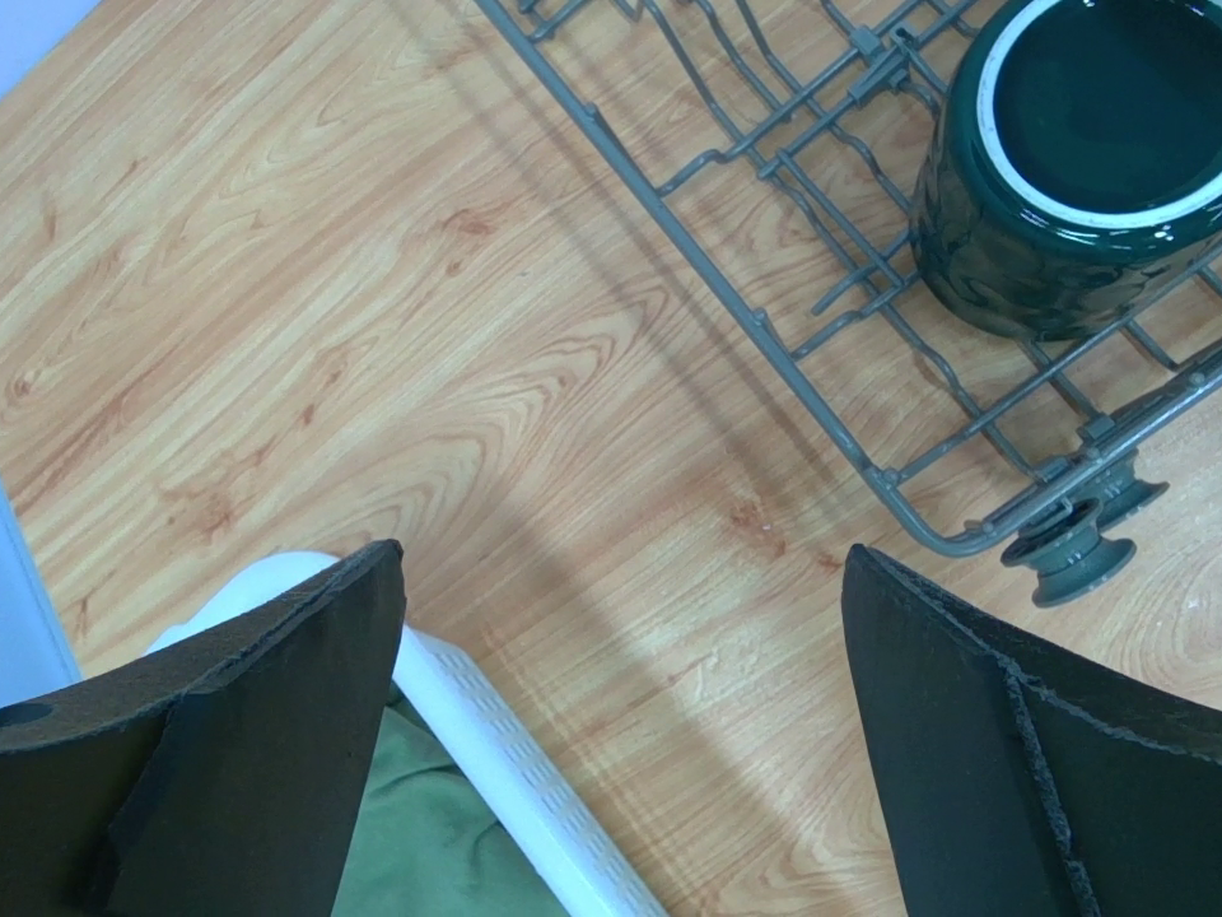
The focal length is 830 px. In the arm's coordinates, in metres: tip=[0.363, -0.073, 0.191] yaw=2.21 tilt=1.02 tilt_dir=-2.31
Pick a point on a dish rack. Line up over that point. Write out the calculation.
Dish rack: pixel (787, 138)
Going straight down, the gripper lands at: (768, 567)
Error right in the picture ≈ 0.011 m
Error up in the picture ≈ 0.170 m
Picture right, in the arm's axes = (cos(yaw), sin(yaw)) = (cos(2.21), sin(2.21)) = (-0.597, 0.803)
Picture up, in the arm's axes = (-sin(yaw), cos(yaw)) = (-0.803, -0.597)
Move = error right * picture right + error up * picture up = 0.011 * (-0.597, 0.803) + 0.170 * (-0.803, -0.597) = (-0.143, -0.093) m
New position = tip + move = (0.363, -0.073) + (-0.143, -0.093) = (0.220, -0.166) m
Distance to move = sqrt((-0.143)^2 + (-0.093)^2) = 0.171 m
Lined up to begin with (within 0.02 m)? 0.171 >= 0.02, so no
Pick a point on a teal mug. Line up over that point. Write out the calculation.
Teal mug: pixel (1120, 106)
Going straight down, the gripper lands at: (768, 567)
Error right in the picture ≈ 0.106 m
Error up in the picture ≈ 0.119 m
Picture right, in the arm's axes = (cos(yaw), sin(yaw)) = (cos(2.21), sin(2.21)) = (-0.597, 0.803)
Picture up, in the arm's axes = (-sin(yaw), cos(yaw)) = (-0.803, -0.597)
Move = error right * picture right + error up * picture up = 0.106 * (-0.597, 0.803) + 0.119 * (-0.803, -0.597) = (-0.159, 0.014) m
New position = tip + move = (0.363, -0.073) + (-0.159, 0.014) = (0.204, -0.059) m
Distance to move = sqrt((-0.159)^2 + 0.014^2) = 0.160 m
Lined up to begin with (within 0.02 m)? 0.160 >= 0.02, so no
